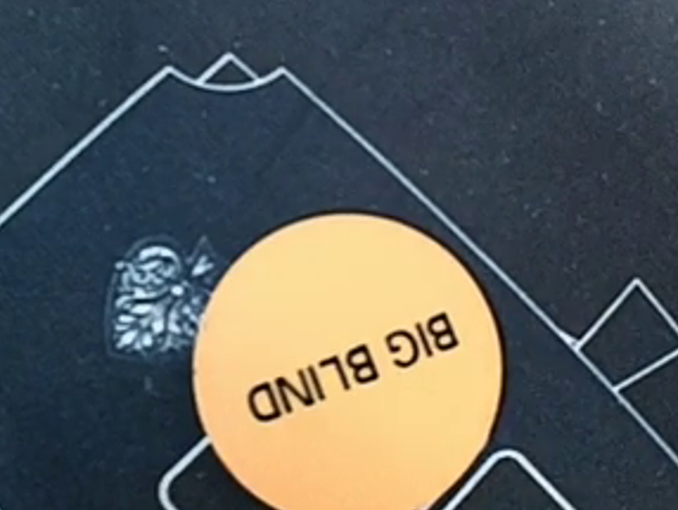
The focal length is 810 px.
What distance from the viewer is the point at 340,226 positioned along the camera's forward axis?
12.9 centimetres

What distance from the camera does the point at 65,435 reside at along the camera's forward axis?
11.8cm

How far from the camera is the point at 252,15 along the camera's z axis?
0.460ft

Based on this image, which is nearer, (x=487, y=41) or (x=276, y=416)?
(x=276, y=416)

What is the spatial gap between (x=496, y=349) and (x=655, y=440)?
3.5 centimetres

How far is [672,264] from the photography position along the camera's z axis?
0.14m

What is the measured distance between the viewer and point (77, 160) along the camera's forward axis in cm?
12.9

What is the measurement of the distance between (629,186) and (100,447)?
10.3 centimetres

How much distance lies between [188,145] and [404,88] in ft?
0.13

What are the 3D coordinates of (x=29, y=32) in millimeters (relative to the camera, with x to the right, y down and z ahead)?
(-55, -41, 134)

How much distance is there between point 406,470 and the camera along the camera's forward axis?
12.1 centimetres

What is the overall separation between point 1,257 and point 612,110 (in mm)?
113

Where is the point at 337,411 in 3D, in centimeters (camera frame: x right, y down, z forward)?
(0.0, 2.4, 12.2)

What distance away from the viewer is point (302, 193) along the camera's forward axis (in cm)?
13.3

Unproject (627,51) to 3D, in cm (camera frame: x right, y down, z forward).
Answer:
(5.8, -4.0, 15.0)

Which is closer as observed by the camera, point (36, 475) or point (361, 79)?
point (36, 475)

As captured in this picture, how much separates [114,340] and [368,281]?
4.1 centimetres

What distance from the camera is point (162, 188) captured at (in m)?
0.13

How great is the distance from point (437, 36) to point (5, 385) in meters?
0.10

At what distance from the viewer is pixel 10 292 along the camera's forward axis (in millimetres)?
122
